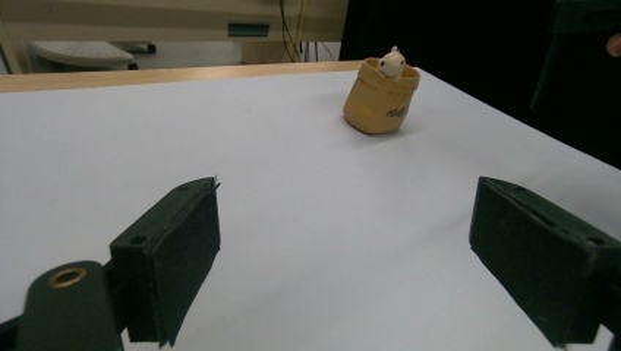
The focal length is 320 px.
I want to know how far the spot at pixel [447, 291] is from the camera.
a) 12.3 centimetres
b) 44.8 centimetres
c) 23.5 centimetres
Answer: c)
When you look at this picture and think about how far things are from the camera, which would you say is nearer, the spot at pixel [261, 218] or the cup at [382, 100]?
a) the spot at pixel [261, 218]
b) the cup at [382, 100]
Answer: a)
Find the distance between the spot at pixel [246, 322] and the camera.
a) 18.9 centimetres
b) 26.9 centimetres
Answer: a)
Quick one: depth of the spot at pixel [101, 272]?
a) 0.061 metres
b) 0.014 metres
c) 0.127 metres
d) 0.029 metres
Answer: a)
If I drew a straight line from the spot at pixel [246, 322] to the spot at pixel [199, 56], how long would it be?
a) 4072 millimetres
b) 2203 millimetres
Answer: b)
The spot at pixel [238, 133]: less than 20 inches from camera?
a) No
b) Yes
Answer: b)
